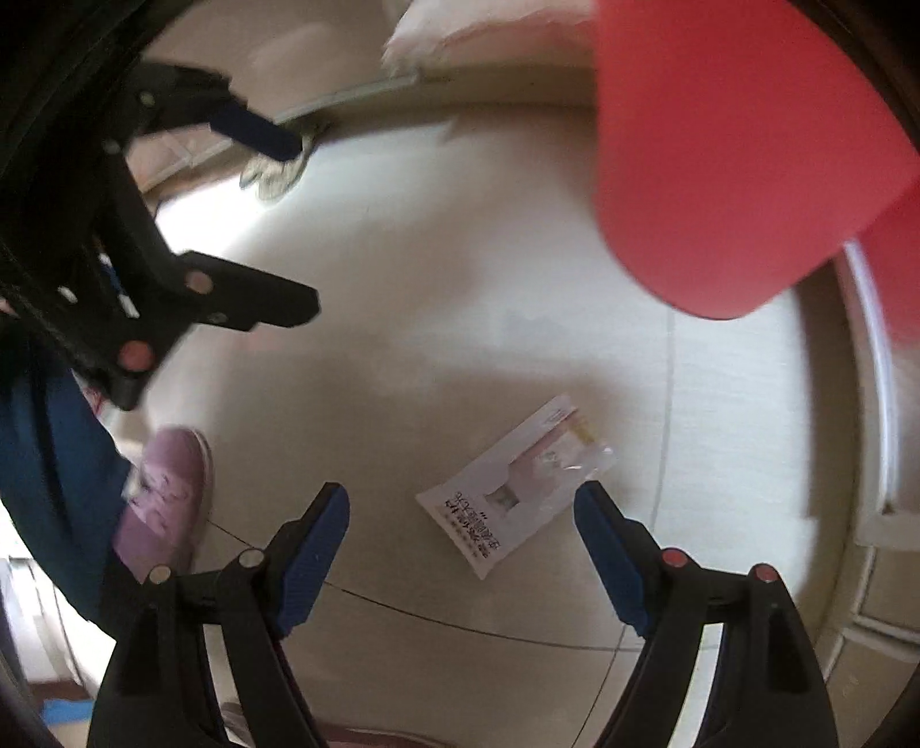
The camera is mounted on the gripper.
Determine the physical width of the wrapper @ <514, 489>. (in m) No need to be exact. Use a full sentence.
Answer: A grasp on the wrapper @ <514, 489> requires a jaw opening of about 0.05 meters.
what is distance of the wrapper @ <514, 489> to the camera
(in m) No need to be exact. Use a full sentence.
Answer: Along the camera's viewing axis, the wrapper @ <514, 489> is 0.19 meters out.
